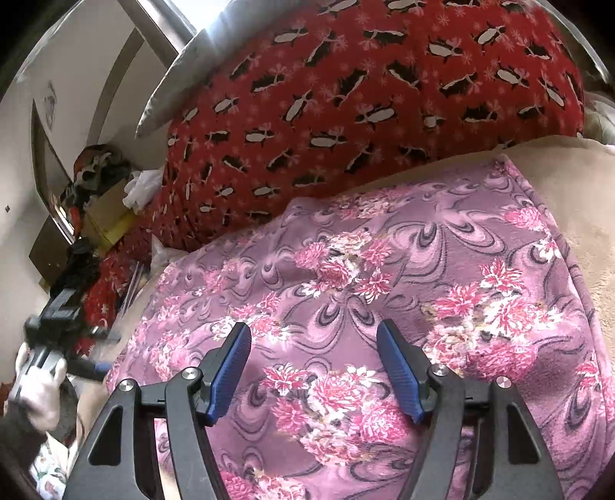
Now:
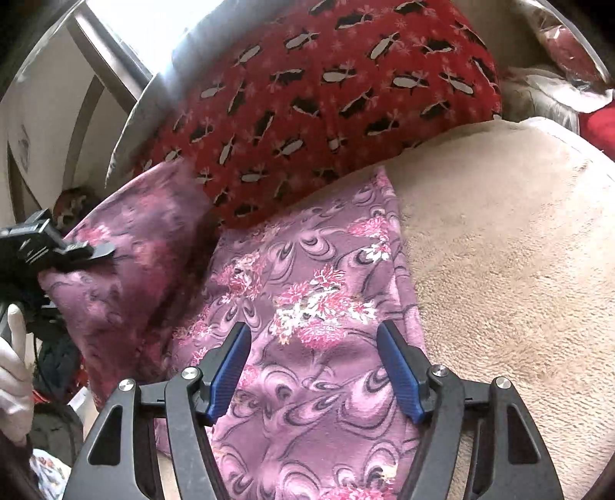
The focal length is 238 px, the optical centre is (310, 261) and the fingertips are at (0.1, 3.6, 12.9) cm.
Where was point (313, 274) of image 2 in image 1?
[481, 272]
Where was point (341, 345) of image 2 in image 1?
[533, 369]
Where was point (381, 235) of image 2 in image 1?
[545, 228]
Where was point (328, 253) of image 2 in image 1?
[495, 245]
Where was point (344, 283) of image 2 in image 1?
[525, 286]
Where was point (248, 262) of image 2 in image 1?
[353, 244]
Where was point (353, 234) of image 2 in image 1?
[514, 224]
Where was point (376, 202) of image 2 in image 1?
[517, 191]
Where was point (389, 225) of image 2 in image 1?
[547, 219]
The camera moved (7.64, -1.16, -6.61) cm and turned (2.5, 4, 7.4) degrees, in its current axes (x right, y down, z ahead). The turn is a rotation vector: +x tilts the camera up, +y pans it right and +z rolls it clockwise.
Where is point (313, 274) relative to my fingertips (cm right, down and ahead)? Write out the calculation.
Match in image 1: (481, 272)
Lens distortion: too large to triangulate
Depth by eye ≈ 17.0 cm
Right of the camera = (x - centre x) * depth / focal length = (313 - 310) * 17.0 / 238 = 0.2 cm
Down from the camera = (y - centre y) * depth / focal length = (274 - 261) * 17.0 / 238 = 0.9 cm
Offset = (right, down, depth) - fingertips = (0.2, 0.9, 17.0) - (0.1, 3.6, 12.9) = (0.1, -2.7, 4.1) cm
Would closing now pinch that exact spot? no
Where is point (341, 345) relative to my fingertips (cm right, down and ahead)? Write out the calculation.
Match in image 1: (533, 369)
Lens distortion: too large to triangulate
Depth by eye ≈ 12.8 cm
Right of the camera ≈ 1.8 cm
Down from the camera ≈ 4.8 cm
Offset = (right, down, depth) - fingertips = (1.8, 4.8, 12.8) - (0.1, 3.6, 12.9) = (1.7, 1.2, -0.1) cm
Would closing now pinch that exact spot? maybe
